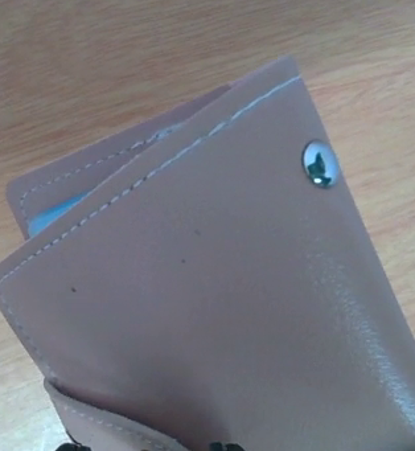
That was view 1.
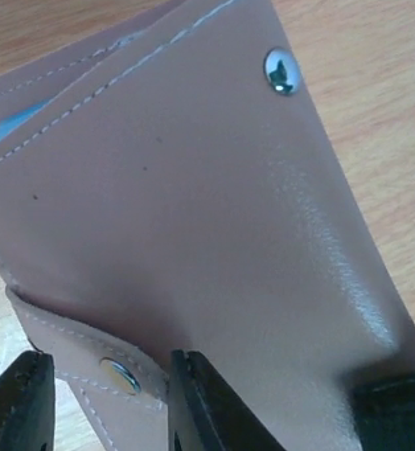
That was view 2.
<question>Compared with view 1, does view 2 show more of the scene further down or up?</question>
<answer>down</answer>
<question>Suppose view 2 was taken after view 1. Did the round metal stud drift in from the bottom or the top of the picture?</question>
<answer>the bottom</answer>
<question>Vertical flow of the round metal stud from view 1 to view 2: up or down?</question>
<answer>up</answer>
